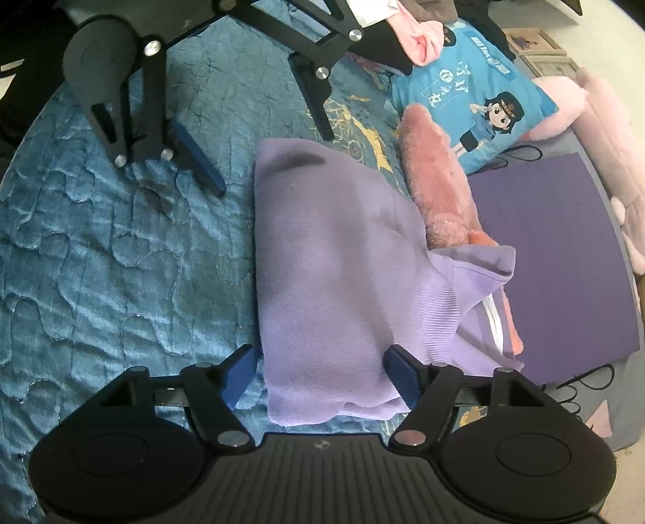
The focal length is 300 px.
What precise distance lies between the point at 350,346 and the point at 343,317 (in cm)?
1.4

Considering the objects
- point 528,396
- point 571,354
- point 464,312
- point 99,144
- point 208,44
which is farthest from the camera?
point 571,354

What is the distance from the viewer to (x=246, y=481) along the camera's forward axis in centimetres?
4.3

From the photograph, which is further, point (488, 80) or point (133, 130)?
point (488, 80)

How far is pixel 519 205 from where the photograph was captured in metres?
0.537

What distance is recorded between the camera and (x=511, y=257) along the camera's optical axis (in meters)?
0.313

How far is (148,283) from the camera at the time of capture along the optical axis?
0.411 ft

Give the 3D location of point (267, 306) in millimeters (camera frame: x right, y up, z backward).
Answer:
(-29, -13, -146)

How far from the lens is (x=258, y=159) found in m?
0.189

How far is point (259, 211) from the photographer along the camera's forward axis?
0.569ft

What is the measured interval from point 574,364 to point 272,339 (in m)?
0.618

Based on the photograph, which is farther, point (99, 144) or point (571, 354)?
point (571, 354)

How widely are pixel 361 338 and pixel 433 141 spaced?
1.190 ft

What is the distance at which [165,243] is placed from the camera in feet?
0.446

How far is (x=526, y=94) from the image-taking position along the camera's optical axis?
467 mm

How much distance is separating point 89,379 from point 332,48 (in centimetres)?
20.0

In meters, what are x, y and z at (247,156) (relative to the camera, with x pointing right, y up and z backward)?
(-0.055, 0.087, -0.192)

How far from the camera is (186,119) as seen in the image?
160 millimetres

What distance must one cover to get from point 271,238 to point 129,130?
10.5 centimetres

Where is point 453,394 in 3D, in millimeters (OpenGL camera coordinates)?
(35, -31, -71)

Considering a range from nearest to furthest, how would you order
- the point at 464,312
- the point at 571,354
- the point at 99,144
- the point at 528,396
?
the point at 528,396
the point at 99,144
the point at 464,312
the point at 571,354

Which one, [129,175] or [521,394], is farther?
[129,175]

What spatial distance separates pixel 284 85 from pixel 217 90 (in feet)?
0.314
